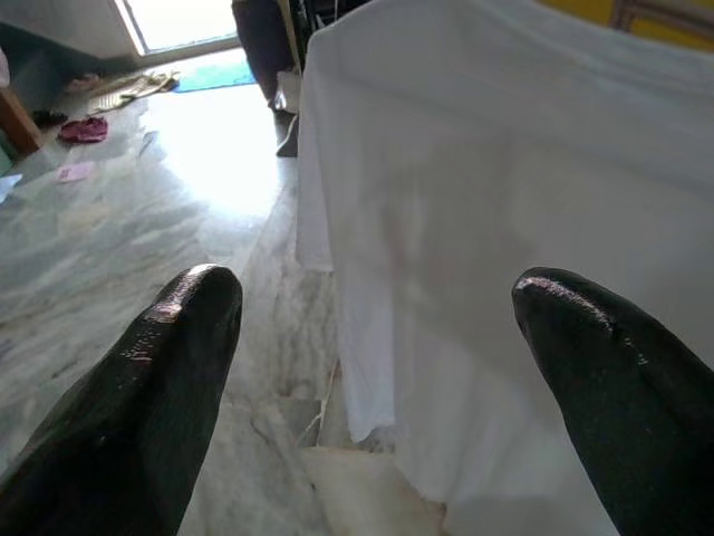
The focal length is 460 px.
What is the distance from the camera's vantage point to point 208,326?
82 millimetres

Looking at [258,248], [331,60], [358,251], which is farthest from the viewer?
[258,248]

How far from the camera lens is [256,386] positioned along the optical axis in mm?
967

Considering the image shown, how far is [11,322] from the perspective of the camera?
3.862ft

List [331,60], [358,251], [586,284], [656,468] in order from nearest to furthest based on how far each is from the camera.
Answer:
[656,468], [586,284], [331,60], [358,251]

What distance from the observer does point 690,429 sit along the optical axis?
6.0 cm

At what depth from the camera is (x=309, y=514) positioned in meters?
0.78

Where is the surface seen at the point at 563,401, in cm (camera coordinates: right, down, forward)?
(3.9, 2.6, 8.6)

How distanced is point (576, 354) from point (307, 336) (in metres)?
1.00

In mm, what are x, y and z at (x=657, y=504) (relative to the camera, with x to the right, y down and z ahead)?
(42, 34, 64)

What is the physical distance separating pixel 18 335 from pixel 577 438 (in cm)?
140.0

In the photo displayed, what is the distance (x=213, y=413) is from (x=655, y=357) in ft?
0.25

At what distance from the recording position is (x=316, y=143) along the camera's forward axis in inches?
15.12

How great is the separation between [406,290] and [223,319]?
0.34 metres

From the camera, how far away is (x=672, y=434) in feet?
0.20

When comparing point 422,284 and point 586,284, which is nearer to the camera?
point 586,284

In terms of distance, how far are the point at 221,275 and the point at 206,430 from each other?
0.03m

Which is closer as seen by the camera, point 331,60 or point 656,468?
point 656,468

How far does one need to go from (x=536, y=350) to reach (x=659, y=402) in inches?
1.39

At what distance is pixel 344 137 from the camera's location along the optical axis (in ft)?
1.21

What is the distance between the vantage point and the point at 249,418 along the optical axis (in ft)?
3.00

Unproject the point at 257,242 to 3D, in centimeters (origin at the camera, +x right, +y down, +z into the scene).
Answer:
(-30.1, -6.6, 131.8)

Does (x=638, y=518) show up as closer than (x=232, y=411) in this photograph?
Yes
